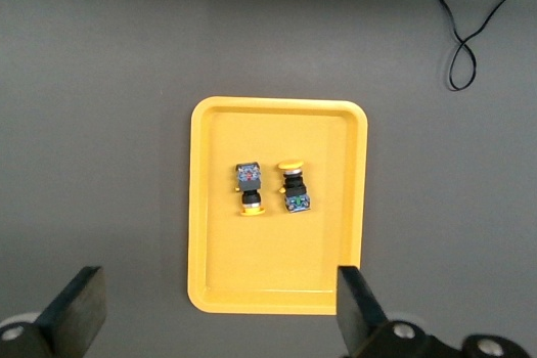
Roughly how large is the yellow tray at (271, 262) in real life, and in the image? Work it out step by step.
Actual span ≈ 33.5 cm
Edges: (273, 313), (280, 99)
Span in pixels = sqrt((280 - 273)^2 + (313 - 99)^2) = 214 px
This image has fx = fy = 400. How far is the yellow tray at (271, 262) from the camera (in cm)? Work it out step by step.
Depth = focal length * actual span / span in pixels = 400 * 33.5 / 214 = 62.6 cm
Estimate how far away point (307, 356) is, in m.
0.652
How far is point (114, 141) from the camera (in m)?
0.625
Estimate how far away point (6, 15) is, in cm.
61.0
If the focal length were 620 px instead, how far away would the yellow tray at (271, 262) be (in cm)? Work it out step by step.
Depth = focal length * actual span / span in pixels = 620 * 33.5 / 214 = 97.1 cm
